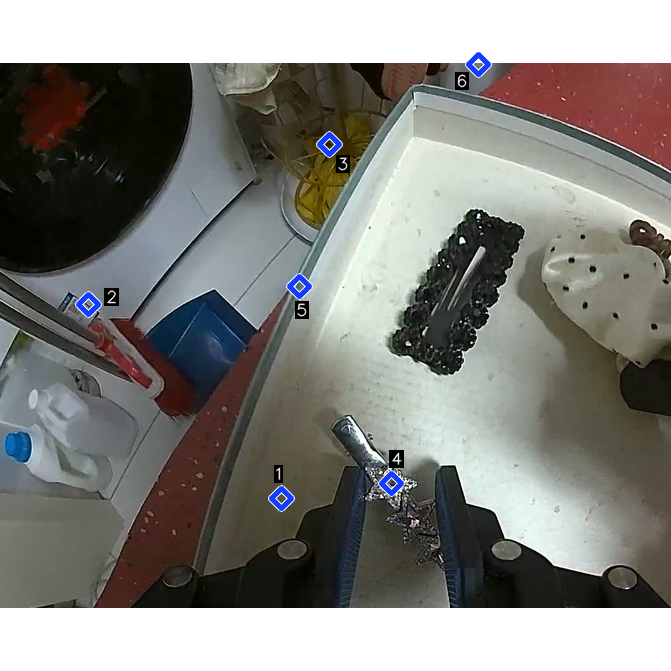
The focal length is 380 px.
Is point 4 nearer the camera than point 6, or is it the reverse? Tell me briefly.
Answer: The closer one is point 4.
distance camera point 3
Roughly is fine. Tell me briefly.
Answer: Depth: 0.89 metres.
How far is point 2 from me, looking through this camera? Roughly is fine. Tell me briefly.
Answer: Looks like 0.70 metres.
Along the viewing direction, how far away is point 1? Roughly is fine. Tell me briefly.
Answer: Approximately 0.13 metres.
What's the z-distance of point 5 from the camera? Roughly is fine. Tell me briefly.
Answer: Approximately 0.13 metres.
